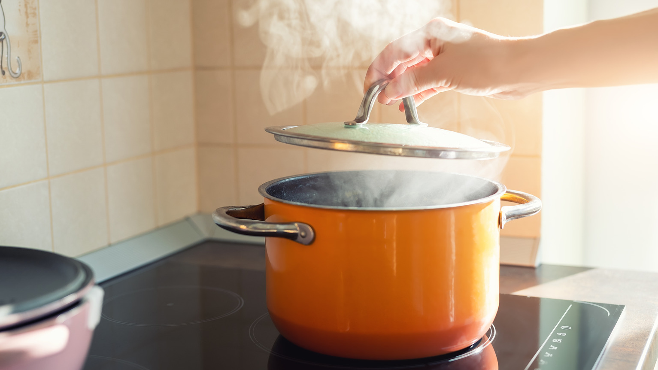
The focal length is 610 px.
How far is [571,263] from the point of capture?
4.60 feet

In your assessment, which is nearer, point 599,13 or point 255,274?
point 255,274

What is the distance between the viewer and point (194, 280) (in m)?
1.01

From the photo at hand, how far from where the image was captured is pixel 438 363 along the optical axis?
68cm

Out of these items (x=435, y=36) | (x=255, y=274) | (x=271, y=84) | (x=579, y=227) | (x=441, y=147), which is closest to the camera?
(x=441, y=147)

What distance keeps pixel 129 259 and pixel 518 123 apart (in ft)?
2.38

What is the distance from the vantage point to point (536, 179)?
108cm

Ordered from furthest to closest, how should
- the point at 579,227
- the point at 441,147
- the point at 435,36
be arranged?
the point at 579,227, the point at 435,36, the point at 441,147

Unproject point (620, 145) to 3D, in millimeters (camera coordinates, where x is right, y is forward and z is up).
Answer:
(689, 1442, 93)

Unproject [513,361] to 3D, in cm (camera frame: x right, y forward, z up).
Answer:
(21, 69, -20)

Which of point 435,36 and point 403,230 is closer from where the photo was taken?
point 403,230

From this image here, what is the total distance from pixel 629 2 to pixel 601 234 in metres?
0.55

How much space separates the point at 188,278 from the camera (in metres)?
1.02

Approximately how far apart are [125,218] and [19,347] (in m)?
0.68

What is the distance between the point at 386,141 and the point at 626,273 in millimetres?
630

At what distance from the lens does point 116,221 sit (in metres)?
1.10

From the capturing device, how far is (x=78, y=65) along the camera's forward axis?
99 cm

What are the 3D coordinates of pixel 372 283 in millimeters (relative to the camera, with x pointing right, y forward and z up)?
(44, 626, -101)

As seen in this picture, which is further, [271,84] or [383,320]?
[271,84]

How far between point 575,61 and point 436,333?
0.33m

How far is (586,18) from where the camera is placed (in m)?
1.42

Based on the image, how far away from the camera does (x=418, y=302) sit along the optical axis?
631 mm

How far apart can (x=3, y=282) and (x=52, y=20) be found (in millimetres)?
504
